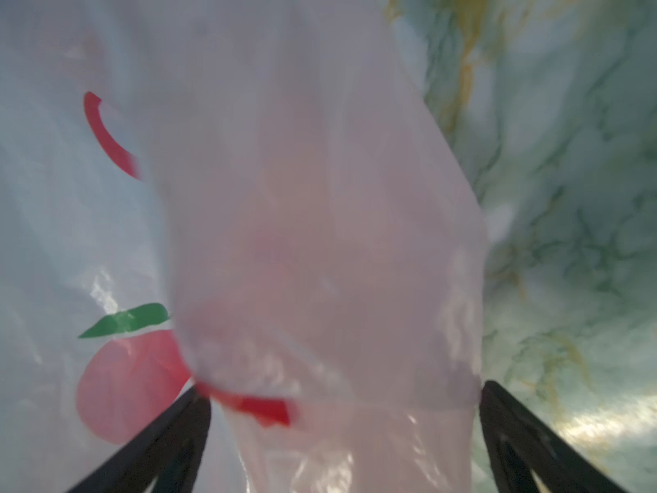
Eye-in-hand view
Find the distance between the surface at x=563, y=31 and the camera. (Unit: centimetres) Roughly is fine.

Roughly 7 cm

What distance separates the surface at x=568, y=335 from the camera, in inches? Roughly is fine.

Roughly 4 in

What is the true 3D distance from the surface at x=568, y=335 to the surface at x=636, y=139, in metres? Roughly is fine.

Roughly 0.06 m

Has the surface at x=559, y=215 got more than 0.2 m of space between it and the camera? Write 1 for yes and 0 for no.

0

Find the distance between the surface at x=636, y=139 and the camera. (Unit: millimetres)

Roughly 66 mm

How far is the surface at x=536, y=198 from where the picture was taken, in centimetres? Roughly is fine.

Roughly 9 cm

